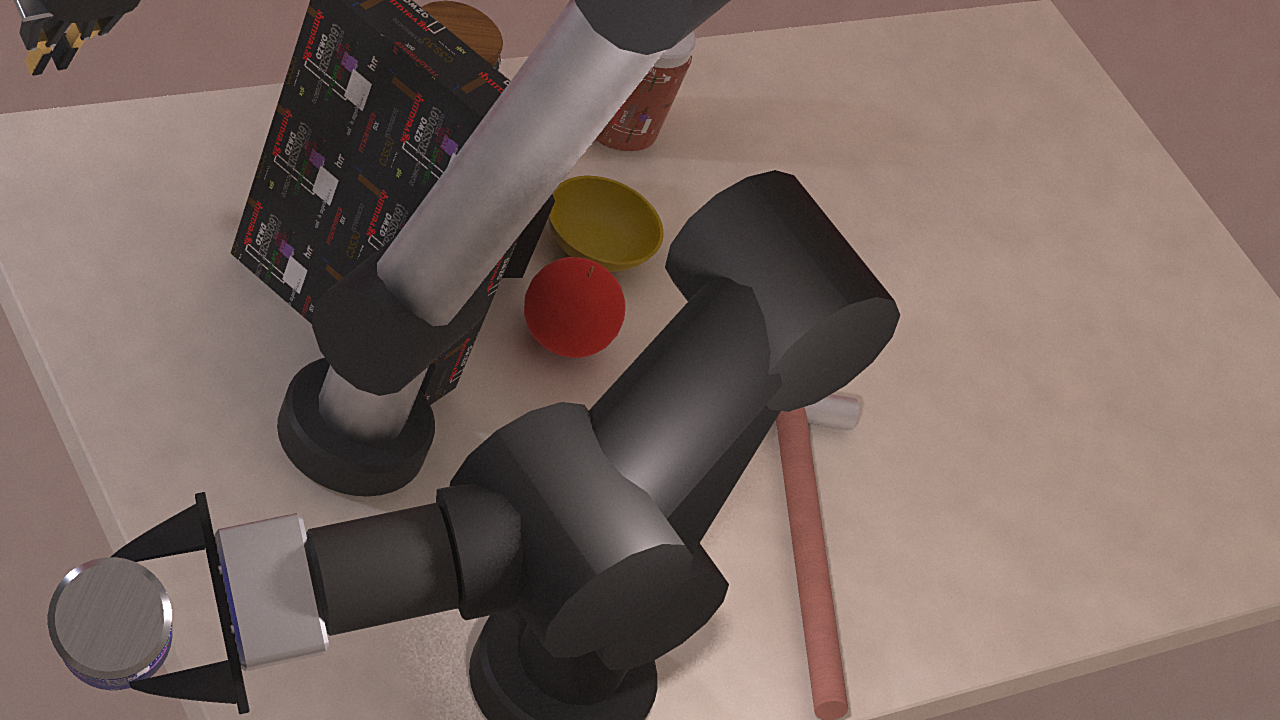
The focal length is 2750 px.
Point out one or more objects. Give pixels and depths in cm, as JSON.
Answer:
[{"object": "can", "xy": [111, 622], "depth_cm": 148.1}]

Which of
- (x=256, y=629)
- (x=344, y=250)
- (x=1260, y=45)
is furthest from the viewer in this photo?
(x=1260, y=45)

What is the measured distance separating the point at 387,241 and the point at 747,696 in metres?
0.427

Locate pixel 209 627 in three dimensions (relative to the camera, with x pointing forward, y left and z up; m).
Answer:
(1.905, 0.298, -0.185)

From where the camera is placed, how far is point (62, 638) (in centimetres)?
147.6

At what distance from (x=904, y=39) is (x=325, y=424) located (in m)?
0.849

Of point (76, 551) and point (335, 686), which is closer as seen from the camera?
point (335, 686)

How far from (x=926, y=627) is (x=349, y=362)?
0.506 m

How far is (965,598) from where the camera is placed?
2156 mm

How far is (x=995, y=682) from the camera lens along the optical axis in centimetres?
210.9

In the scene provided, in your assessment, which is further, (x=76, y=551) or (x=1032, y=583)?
(x=76, y=551)

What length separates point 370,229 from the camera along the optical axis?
6.669ft

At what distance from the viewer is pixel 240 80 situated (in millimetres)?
3629

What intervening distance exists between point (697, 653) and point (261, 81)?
179.8cm

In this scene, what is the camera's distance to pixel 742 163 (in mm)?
2420

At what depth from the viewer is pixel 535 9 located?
392.6cm

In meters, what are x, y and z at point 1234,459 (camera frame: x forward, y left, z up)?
(2.369, -0.512, -0.086)

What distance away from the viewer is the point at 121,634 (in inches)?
58.31
